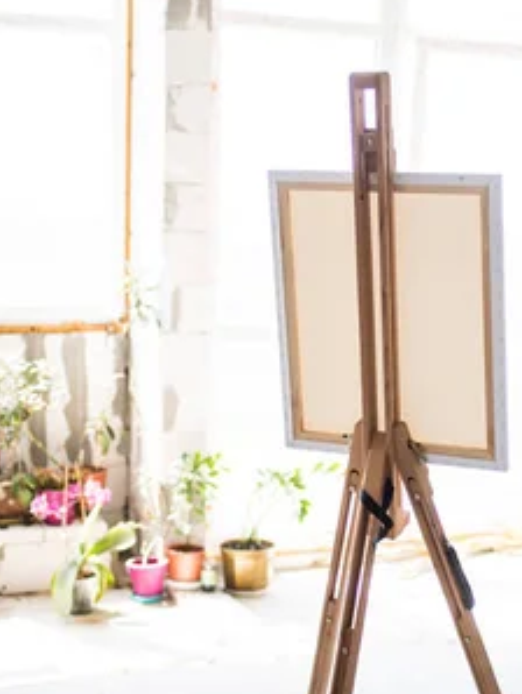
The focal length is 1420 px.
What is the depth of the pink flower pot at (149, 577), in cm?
556.6
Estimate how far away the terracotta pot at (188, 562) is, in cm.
575.0
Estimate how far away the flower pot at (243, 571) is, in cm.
572.3
